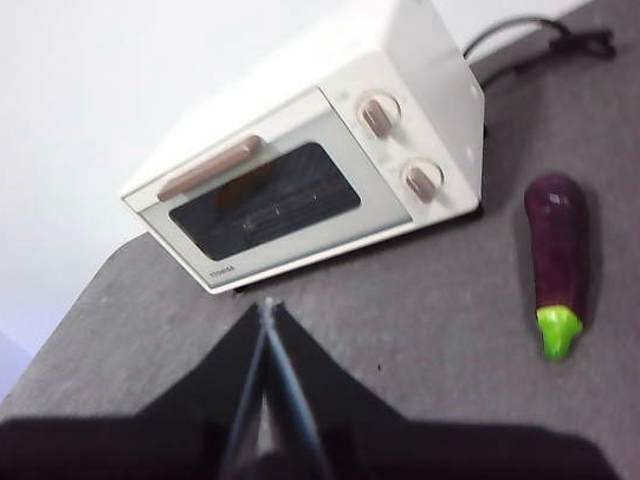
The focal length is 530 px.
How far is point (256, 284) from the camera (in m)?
0.687
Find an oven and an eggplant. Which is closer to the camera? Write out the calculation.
Oven: at (321, 156), depth ≈ 49.7 cm
Eggplant: at (557, 255), depth ≈ 37.8 cm
Depths: 37.8 < 49.7
Answer: eggplant
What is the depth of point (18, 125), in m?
1.071
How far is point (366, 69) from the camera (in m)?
0.428
